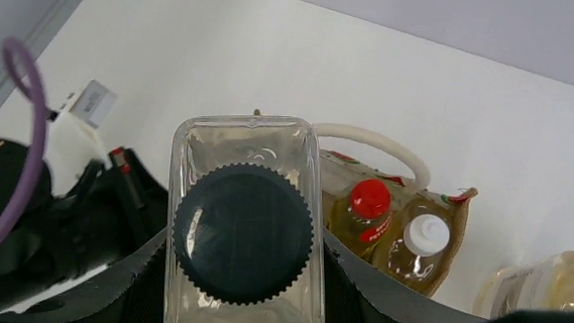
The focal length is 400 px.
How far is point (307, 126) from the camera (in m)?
0.116
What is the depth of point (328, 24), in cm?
60.3
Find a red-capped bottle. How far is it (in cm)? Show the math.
Location: (359, 220)
Edge pixels: (338, 199), (387, 229)
Apparent size = √((387 − 338)² + (229 − 199)²) = 57 px
True size ≈ 4.7 cm
Depth = focal length × true size / apparent size = 400 × 4.7 / 57 = 33.0 cm
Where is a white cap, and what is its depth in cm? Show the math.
Location: (427, 235)
Edge pixels: (405, 245), (446, 225)
Apparent size = √((446 − 405)² + (245 − 225)²) = 46 px
True size ≈ 3.5 cm
Depth = focal length × true size / apparent size = 400 × 3.5 / 46 = 30.4 cm
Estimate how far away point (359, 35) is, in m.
0.591
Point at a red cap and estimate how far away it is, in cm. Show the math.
Location: (370, 200)
Edge pixels: (350, 198), (390, 198)
Apparent size = 390 − 350 = 40 px
True size ≈ 3.0 cm
Depth = focal length × true size / apparent size = 400 × 3.0 / 40 = 30.0 cm
